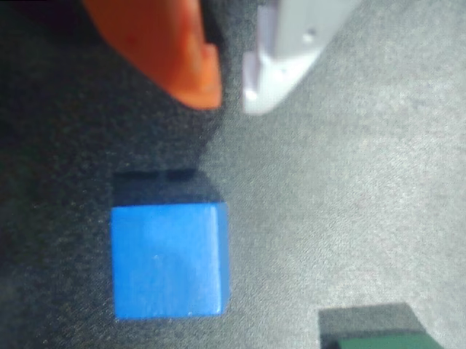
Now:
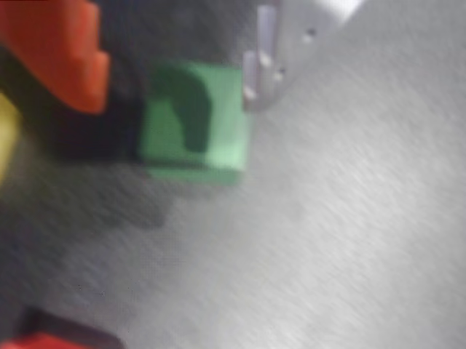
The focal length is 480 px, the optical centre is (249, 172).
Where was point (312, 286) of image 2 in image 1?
out of view
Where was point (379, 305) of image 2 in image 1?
out of view
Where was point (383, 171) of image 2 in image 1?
out of view
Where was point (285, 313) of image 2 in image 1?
out of view
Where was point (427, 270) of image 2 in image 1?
out of view
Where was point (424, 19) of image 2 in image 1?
out of view
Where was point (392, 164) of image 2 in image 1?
out of view
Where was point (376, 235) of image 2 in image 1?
out of view
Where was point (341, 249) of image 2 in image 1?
out of view
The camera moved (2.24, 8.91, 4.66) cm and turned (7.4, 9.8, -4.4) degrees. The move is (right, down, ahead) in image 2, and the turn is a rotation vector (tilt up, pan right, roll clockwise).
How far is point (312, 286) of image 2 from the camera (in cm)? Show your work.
Same point in image 1: out of view, so can't triangulate
Estimated depth ≈ 15.2 cm
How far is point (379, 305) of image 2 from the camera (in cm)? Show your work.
Same point in image 1: out of view, so can't triangulate
Estimated depth ≈ 15.8 cm
